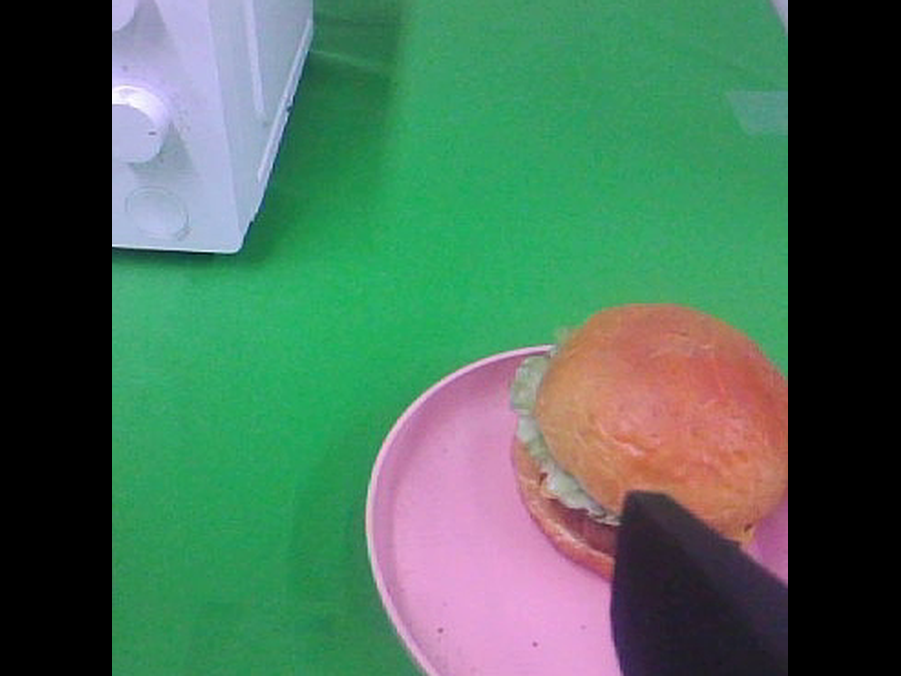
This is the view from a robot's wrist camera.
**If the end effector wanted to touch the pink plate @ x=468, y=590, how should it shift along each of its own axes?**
right by 4.7 cm, down by 17.6 cm and forward by 21.7 cm

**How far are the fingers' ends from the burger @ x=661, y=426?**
23.0 cm

